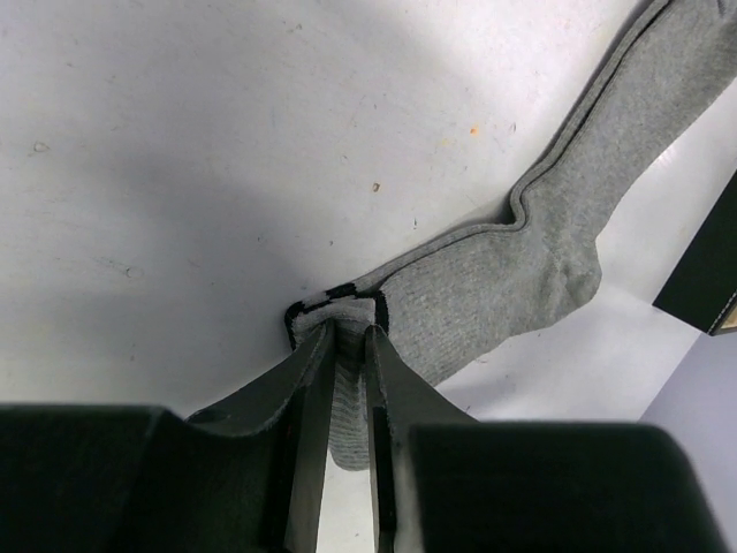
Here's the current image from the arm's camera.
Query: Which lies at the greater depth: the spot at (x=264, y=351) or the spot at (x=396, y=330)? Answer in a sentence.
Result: Between the spot at (x=264, y=351) and the spot at (x=396, y=330), the one lying at greater depth is the spot at (x=396, y=330).
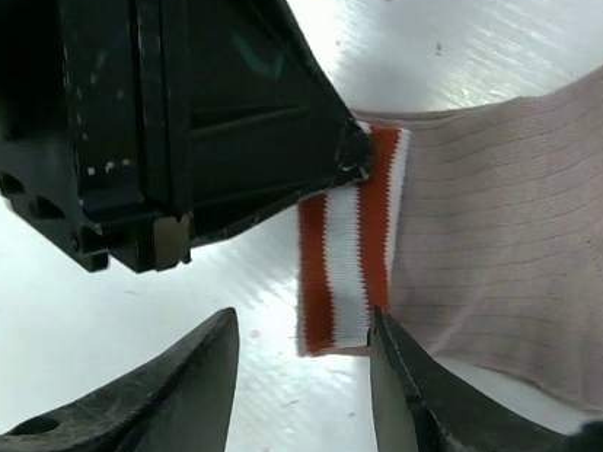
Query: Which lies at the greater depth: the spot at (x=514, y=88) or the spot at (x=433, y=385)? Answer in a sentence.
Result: Between the spot at (x=514, y=88) and the spot at (x=433, y=385), the one lying at greater depth is the spot at (x=514, y=88).
